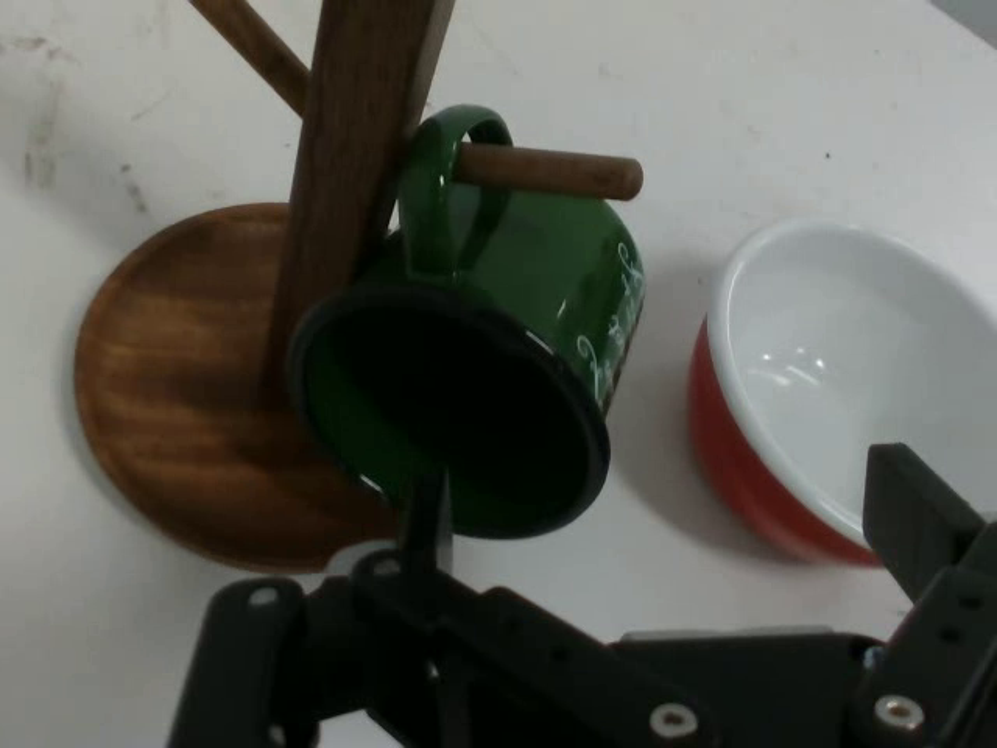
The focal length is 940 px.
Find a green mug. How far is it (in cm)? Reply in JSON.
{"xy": [469, 357], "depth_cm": 31.0}
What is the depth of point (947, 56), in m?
0.614
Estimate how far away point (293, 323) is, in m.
0.289
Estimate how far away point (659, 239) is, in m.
0.448
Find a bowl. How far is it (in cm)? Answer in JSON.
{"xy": [838, 346], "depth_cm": 41.3}
